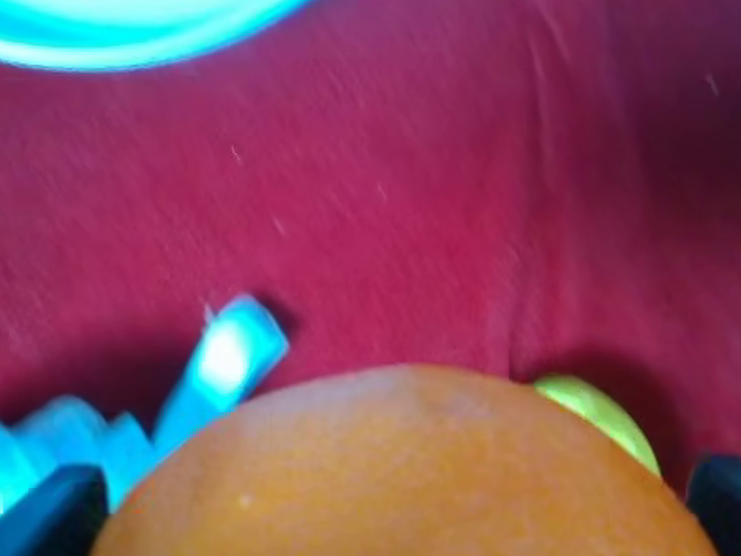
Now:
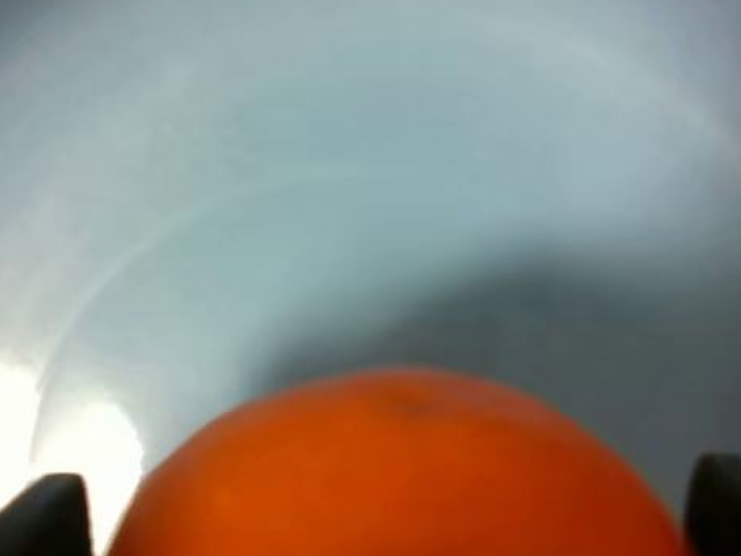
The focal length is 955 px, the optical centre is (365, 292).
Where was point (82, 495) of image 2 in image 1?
on the gripper
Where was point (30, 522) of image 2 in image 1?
on the gripper
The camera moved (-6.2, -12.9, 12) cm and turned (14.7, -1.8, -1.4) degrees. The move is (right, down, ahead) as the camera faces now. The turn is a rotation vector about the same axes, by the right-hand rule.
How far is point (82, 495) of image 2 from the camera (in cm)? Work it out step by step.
In image 1: it moves with the camera, so can't triangulate
Estimated depth ≈ 11.5 cm
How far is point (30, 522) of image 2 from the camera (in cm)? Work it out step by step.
In image 1: it moves with the camera, so can't triangulate
Estimated depth ≈ 10.3 cm
